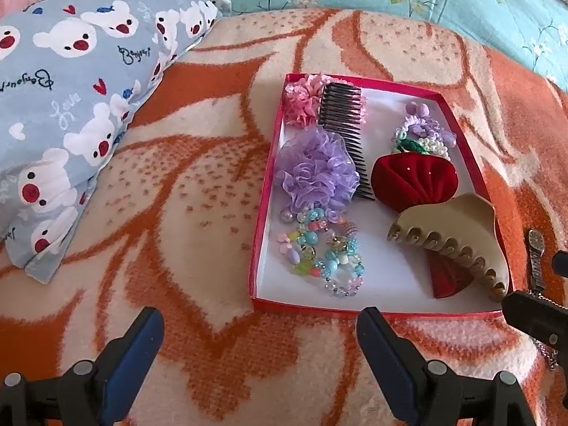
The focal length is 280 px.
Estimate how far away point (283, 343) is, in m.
0.179
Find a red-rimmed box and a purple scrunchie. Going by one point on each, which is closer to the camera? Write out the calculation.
Red-rimmed box: pixel (397, 280), depth ≈ 19.5 cm
Purple scrunchie: pixel (314, 166), depth ≈ 21.5 cm
Depths: 19.5 < 21.5
Closer to the camera: red-rimmed box
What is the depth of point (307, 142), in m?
0.223
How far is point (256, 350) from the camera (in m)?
0.178
